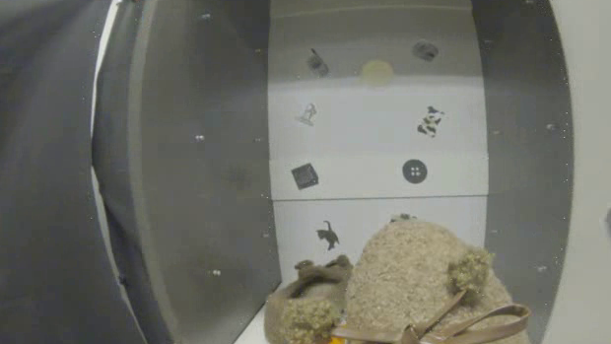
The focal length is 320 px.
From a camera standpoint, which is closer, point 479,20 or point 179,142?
point 179,142

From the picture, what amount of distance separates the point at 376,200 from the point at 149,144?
35.8cm

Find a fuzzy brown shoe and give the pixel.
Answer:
[421,315]

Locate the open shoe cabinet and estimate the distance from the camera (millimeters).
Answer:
(208, 170), 341 millimeters

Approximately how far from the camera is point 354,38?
499mm

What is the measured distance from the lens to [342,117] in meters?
0.506

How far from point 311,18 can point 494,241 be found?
51.9 centimetres

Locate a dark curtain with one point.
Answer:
(11, 218)

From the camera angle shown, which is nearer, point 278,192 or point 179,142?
point 179,142

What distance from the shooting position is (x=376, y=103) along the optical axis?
0.493 metres

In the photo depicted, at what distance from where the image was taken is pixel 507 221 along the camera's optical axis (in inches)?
13.97

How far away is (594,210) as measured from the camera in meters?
0.161

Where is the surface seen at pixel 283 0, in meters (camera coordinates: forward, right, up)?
(0.526, -0.055, 0.370)

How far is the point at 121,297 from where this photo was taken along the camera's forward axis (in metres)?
0.843

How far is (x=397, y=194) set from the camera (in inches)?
19.26

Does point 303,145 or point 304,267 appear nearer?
point 304,267

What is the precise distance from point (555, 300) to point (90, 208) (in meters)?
1.064

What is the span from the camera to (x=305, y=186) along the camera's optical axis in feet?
1.714

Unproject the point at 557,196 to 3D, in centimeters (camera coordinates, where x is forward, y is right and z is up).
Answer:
(22.1, 21.9, -1.8)

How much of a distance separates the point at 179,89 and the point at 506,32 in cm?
38.2
